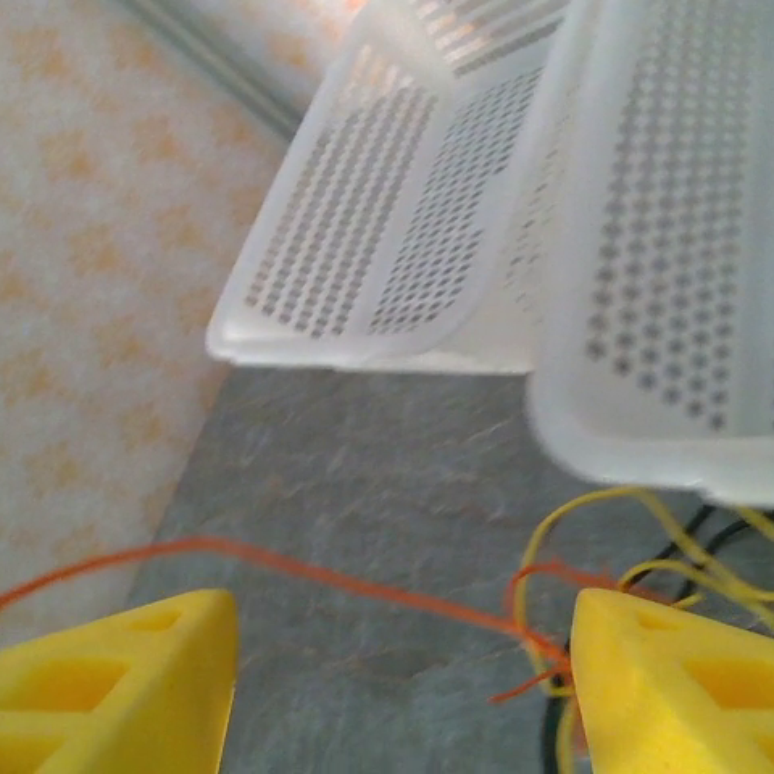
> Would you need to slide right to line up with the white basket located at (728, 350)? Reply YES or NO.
YES.
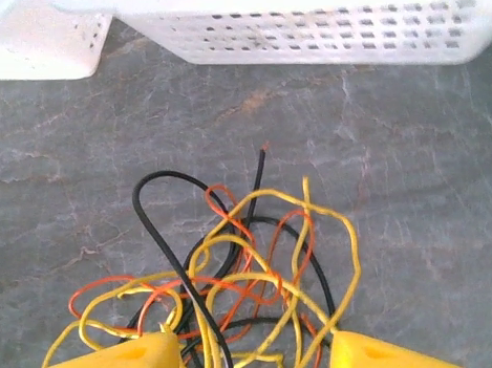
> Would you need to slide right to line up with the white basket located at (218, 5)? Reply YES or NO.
NO.
